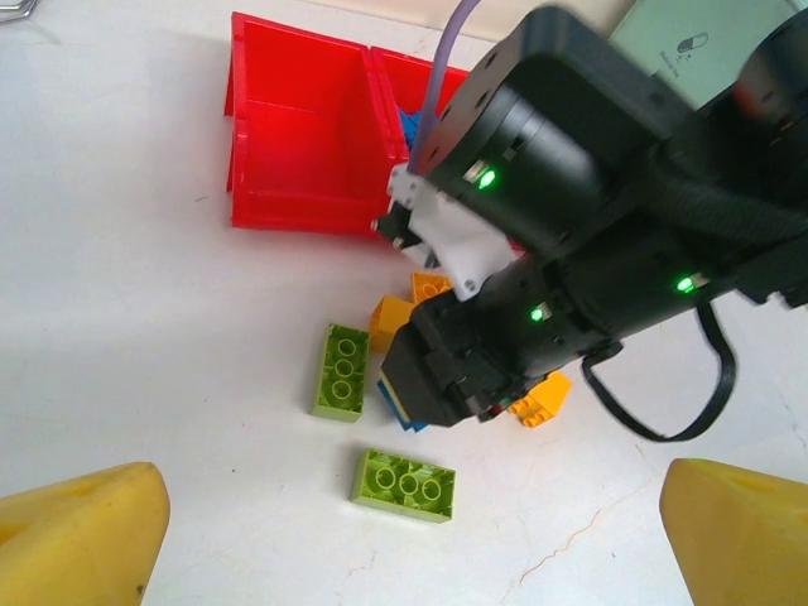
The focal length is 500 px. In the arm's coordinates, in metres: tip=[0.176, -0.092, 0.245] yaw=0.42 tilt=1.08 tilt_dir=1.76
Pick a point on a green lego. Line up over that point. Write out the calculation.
Green lego: pixel (392, 482)
Where the gripper would land: (248, 582)
Gap right in the picture ≈ 0.076 m
Gap up in the picture ≈ 0.056 m
Picture right, in the arm's axes = (cos(yaw), sin(yaw)) = (cos(0.42), sin(0.42)) = (0.913, 0.408)
Picture up, in the arm's axes = (-sin(yaw), cos(yaw)) = (-0.408, 0.913)
Move = gap right × picture right + gap up × picture up = 0.076 × (0.913, 0.408) + 0.056 × (-0.408, 0.913) = (0.047, 0.082) m
Target = tip + move = (0.176, -0.092) + (0.047, 0.082) = (0.223, -0.010) m
Distance to move = √(0.047² + 0.082²) = 0.095 m
Already lined up (within 0.02 m)? 0.095 ≥ 0.02, so no
